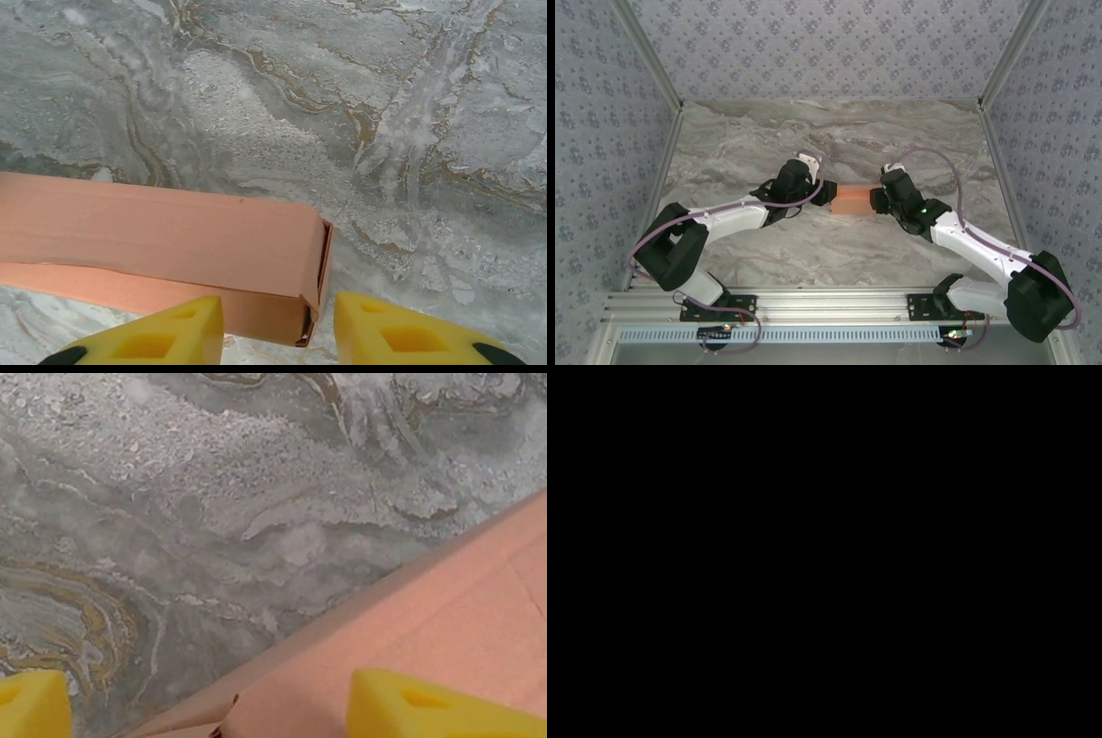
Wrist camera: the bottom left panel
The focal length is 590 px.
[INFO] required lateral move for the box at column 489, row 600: right
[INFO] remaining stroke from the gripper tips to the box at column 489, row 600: 3.3cm
